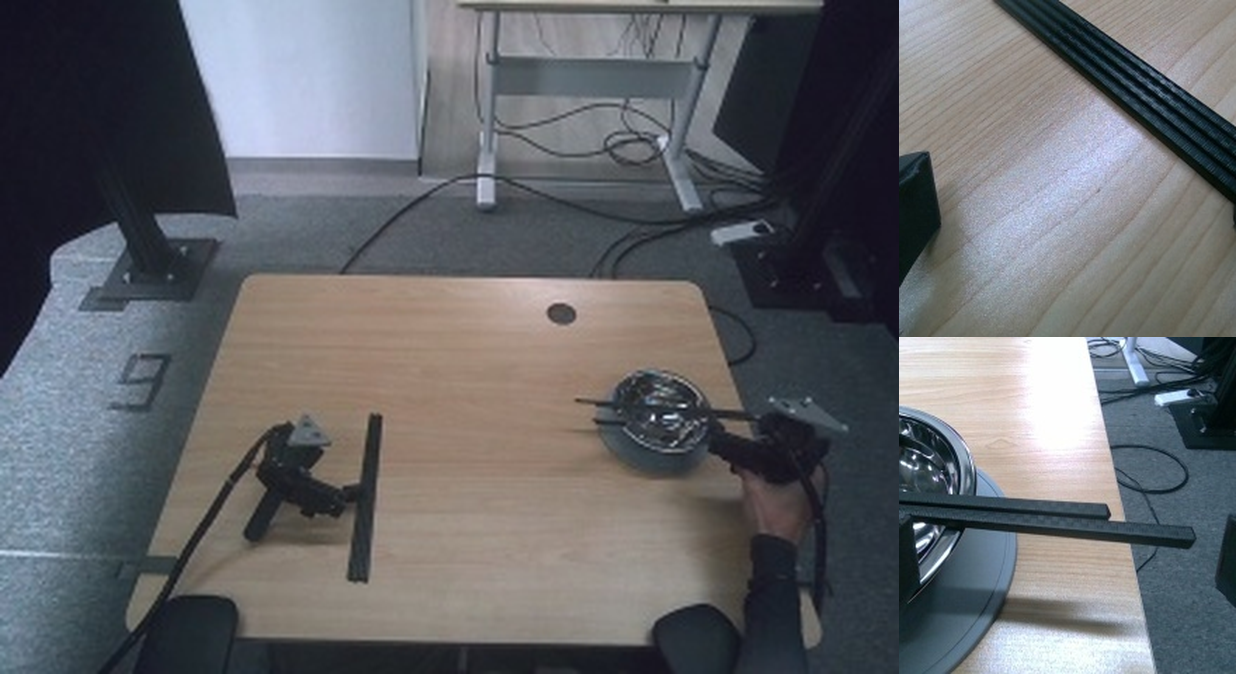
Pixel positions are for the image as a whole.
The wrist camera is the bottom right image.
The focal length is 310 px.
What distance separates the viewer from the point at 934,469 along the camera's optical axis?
6.01 inches

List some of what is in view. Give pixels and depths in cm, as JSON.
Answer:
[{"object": "grey round plate", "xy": [974, 604], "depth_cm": 13.6}]

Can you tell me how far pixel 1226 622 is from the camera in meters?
0.820

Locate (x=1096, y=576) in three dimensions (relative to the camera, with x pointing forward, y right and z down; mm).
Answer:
(155, 14, 36)

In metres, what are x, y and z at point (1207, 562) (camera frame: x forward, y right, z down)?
(0.933, 0.405, 0.167)

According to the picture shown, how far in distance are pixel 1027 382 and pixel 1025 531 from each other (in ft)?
0.698

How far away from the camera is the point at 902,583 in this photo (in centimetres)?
7.3

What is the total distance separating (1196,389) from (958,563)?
5.239ft

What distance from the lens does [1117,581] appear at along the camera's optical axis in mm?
154

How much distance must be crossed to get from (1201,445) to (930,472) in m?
1.266

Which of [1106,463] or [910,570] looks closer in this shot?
[910,570]

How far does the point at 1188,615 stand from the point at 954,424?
80.1cm

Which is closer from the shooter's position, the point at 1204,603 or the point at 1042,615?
the point at 1042,615

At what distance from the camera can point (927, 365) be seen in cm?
29.2

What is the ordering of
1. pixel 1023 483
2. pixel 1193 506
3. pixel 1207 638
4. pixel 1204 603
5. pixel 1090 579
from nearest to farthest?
pixel 1090 579, pixel 1023 483, pixel 1207 638, pixel 1204 603, pixel 1193 506

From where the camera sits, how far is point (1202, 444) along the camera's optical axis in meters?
1.259

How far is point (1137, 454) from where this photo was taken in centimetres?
122.7

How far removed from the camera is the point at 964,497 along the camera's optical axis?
108 millimetres
